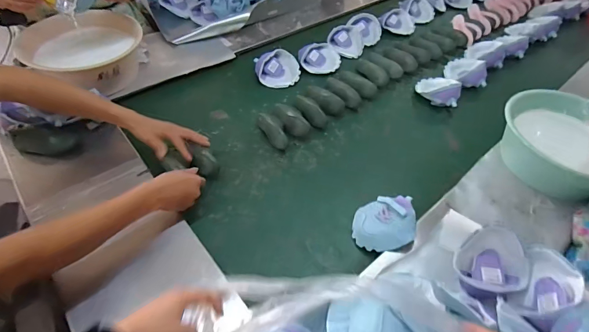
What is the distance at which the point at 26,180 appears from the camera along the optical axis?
0.903 metres

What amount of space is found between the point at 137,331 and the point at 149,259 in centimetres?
34.3

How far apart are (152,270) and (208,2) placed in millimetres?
902

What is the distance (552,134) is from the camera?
0.895 metres

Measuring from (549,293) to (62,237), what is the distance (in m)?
0.798

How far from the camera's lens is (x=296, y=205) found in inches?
33.04

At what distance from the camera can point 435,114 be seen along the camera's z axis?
3.434ft

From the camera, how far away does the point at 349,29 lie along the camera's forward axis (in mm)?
1262

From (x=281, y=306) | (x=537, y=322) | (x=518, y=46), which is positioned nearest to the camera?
(x=281, y=306)

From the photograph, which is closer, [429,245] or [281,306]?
[281,306]

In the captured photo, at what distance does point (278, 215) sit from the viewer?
2.696ft

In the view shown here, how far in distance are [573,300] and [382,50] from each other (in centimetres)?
97.5

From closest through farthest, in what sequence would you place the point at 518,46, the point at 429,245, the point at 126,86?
1. the point at 429,245
2. the point at 126,86
3. the point at 518,46

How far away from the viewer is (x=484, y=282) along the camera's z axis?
630 millimetres

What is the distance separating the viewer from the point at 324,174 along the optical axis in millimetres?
884

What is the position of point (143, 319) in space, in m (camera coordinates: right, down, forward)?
(-0.171, 0.172, 0.417)

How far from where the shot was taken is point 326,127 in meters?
0.986

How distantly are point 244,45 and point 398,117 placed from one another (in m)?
0.581

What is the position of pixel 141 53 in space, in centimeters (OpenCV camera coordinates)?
(-48.8, -35.9, 111.0)

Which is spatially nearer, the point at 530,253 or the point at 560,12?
the point at 530,253

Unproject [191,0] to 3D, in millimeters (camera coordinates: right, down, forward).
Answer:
(-391, -628, 1308)

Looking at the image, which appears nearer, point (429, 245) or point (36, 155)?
point (429, 245)

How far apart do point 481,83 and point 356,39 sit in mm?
446
